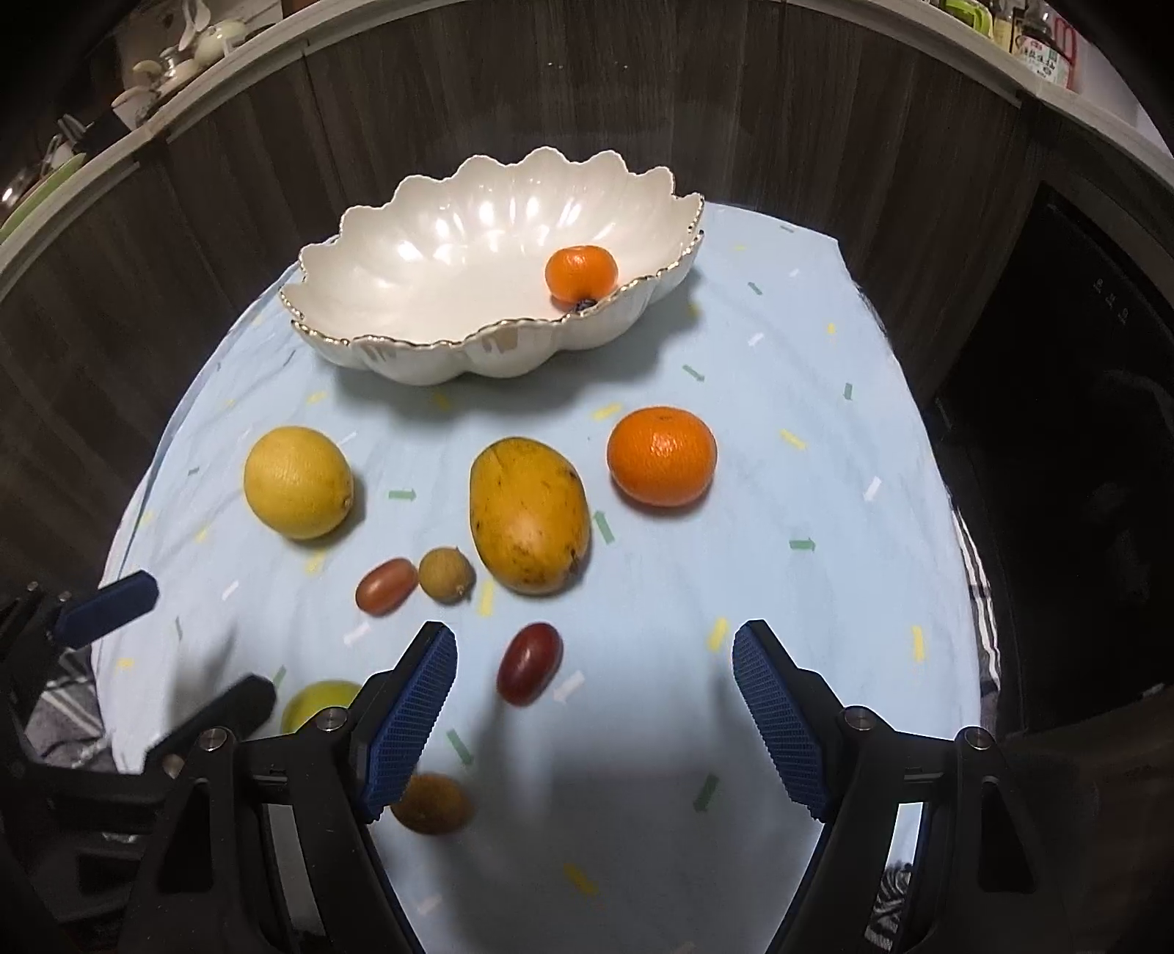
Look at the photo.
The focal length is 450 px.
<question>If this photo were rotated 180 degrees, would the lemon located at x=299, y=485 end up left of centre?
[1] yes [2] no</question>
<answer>2</answer>
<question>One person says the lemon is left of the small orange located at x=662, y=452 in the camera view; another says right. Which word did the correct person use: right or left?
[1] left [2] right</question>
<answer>1</answer>
